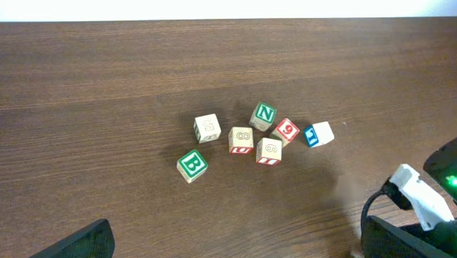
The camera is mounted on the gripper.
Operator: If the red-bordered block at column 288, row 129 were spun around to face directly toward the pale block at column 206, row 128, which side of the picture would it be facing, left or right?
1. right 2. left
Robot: 2.
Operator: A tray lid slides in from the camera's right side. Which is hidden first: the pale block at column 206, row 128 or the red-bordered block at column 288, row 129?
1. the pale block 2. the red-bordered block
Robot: 2.
